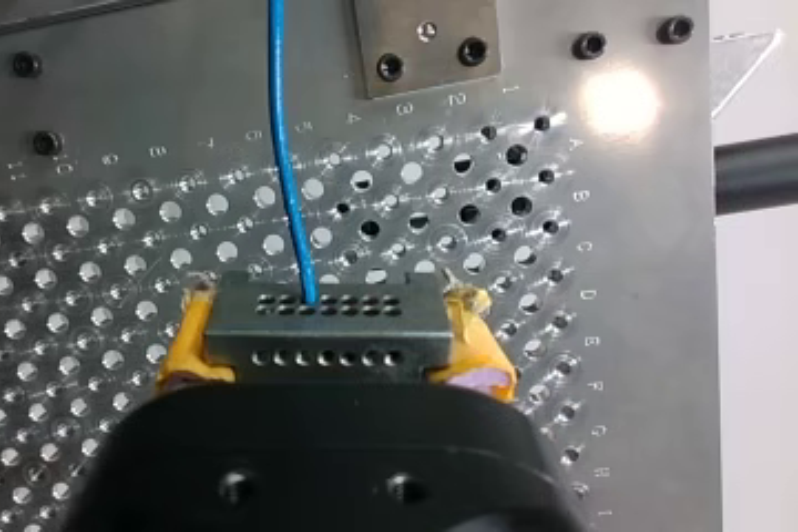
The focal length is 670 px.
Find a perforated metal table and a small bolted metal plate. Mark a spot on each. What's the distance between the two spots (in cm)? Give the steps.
Perforated metal table: at (25, 333), depth ≈ 29.5 cm
Small bolted metal plate: at (428, 45), depth ≈ 25.5 cm
Offset across the image ≈ 20.5 cm
Depth offset = 29.5 − 25.5 = 4.0 cm
Straight-line distance = √(offset across the image² + depth offset²) = √(20.5² + 4.0²) = 20.9 cm
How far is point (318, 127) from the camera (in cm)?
26.9
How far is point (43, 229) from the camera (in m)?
0.283
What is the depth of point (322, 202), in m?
0.275
